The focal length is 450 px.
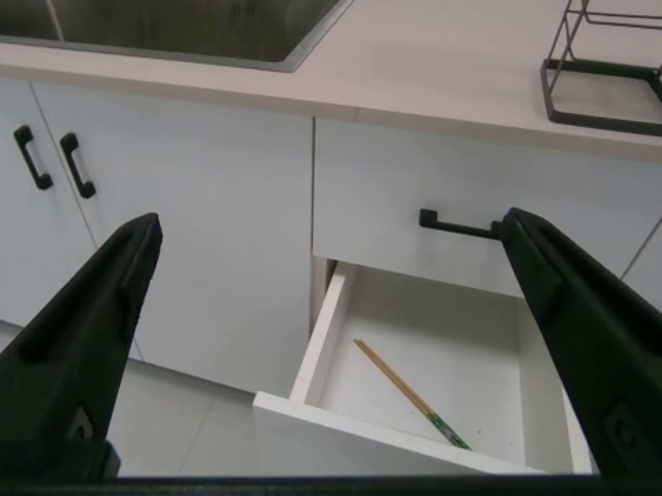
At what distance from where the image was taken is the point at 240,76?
1.715 ft

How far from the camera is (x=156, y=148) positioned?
1.892 feet

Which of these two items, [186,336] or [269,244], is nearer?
[269,244]

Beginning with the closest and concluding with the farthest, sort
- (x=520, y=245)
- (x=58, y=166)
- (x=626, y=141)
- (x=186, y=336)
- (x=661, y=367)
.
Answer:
(x=661, y=367) → (x=520, y=245) → (x=626, y=141) → (x=58, y=166) → (x=186, y=336)

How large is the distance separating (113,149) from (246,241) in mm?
218

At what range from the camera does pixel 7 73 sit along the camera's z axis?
0.538 metres

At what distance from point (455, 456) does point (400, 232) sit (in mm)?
261

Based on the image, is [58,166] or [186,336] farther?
[186,336]

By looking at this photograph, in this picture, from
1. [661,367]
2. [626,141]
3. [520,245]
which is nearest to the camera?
[661,367]

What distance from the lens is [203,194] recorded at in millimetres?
608

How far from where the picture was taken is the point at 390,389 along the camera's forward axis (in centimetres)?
68.2

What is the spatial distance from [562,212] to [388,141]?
208mm

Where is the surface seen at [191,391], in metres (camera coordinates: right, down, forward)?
(-0.310, 0.319, 0.974)

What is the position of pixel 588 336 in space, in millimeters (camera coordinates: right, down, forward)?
(53, 18, 96)

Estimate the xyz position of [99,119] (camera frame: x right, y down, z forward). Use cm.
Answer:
(-29.9, -16.6, 56.7)

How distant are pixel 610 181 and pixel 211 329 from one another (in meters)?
0.632

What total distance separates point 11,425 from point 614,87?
0.626 meters

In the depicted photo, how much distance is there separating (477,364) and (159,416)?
0.657 m

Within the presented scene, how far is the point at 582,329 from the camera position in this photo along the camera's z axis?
0.098 metres

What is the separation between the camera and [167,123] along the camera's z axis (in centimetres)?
54.8

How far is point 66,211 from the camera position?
0.692m

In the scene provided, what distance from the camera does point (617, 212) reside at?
502 mm

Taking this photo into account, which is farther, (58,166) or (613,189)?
(58,166)
